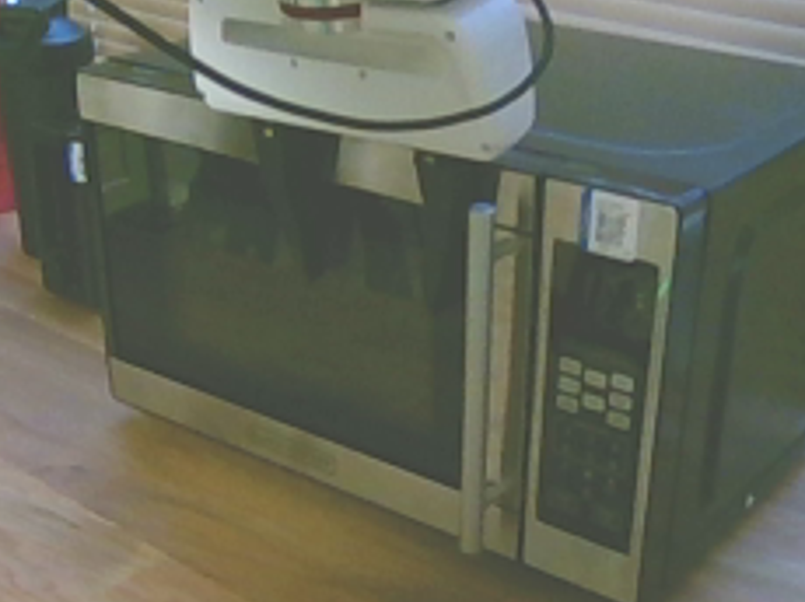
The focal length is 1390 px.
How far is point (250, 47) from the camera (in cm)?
72.0
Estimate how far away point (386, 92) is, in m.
0.678
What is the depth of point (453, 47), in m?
0.636
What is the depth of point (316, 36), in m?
0.691
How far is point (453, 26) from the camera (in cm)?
62.4
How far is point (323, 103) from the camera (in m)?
0.707
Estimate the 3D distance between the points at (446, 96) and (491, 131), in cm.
2.9
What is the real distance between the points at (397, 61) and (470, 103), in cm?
4.5
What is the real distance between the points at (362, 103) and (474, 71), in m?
0.079
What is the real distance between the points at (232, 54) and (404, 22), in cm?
12.4
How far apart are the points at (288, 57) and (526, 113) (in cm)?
13.2
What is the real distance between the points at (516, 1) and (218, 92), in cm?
18.8
